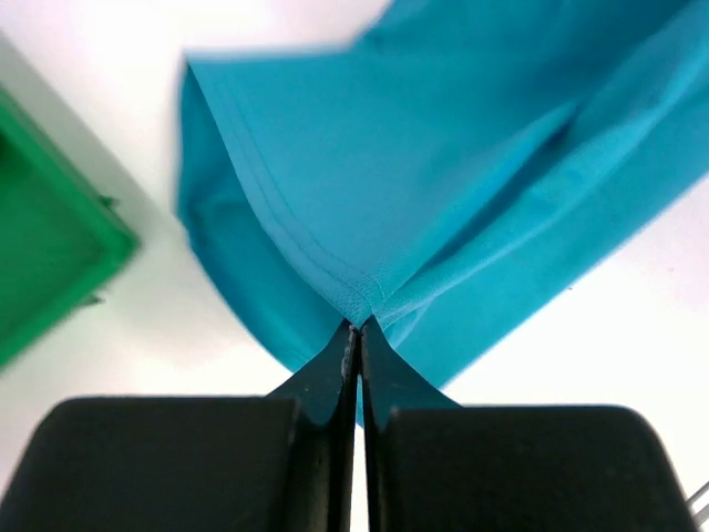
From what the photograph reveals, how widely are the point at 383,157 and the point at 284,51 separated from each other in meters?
0.115

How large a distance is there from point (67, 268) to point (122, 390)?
10.2cm

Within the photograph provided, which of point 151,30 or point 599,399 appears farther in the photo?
point 599,399

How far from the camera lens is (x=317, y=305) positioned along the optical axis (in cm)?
32.1

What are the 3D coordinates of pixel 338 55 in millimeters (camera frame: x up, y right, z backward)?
(156, -16, -318)

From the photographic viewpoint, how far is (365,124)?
1.009 feet

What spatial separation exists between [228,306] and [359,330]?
0.720ft

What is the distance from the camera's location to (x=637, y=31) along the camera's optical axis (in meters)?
0.294

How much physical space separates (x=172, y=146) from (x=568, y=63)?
0.292 metres

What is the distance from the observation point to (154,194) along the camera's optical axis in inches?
12.75

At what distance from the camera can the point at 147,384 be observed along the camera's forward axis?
0.335 meters

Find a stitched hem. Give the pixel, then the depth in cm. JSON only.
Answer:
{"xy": [357, 320], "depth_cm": 13.9}

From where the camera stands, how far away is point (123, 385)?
0.335 metres

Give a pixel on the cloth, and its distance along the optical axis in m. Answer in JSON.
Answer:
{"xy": [443, 165], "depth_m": 0.291}

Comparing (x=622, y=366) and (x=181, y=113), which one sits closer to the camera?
(x=181, y=113)

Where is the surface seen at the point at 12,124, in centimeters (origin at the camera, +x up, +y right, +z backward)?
(8.6, -21.0, -25.9)

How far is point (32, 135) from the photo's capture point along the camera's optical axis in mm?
261

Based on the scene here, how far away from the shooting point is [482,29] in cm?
30.4
